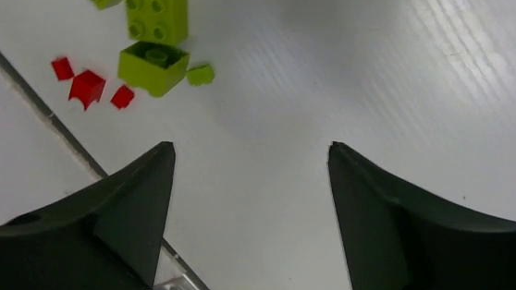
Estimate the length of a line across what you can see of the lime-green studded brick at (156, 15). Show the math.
Real span ≈ 3.5 cm
Opposite edges: (128, 15), (187, 15)
Span in pixels = 187 − 128 = 59 px
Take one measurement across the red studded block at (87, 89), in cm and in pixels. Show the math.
Real span ≈ 2.2 cm
Opposite edges: (73, 81), (100, 97)
Span in pixels = √((100 − 73)² + (97 − 81)²) = 31 px
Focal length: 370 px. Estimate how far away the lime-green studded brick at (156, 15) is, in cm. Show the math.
Distance from the camera = focal length × real span ÷ span in pixels = 370 × 3.5 ÷ 59 = 21.9 cm
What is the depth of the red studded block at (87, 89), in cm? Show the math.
Distance from the camera = focal length × real span ÷ span in pixels = 370 × 2.2 ÷ 31 = 26.3 cm
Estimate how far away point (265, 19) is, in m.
0.213
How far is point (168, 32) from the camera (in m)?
0.213
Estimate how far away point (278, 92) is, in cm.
23.1
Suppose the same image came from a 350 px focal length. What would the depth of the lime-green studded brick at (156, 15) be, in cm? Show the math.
Distance from the camera = focal length × real span ÷ span in pixels = 350 × 3.5 ÷ 59 = 20.8 cm
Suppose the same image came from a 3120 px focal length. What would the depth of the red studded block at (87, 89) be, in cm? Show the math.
Distance from the camera = focal length × real span ÷ span in pixels = 3120 × 2.2 ÷ 31 = 221.4 cm
